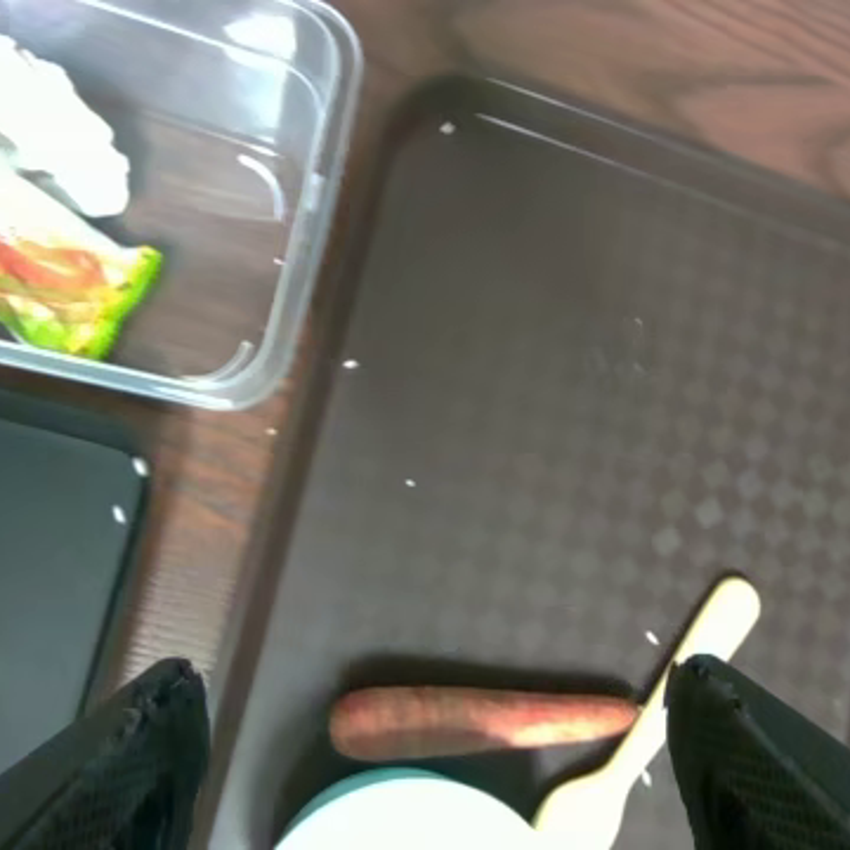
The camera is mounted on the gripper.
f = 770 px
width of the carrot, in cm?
2.3

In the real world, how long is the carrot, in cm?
12.9

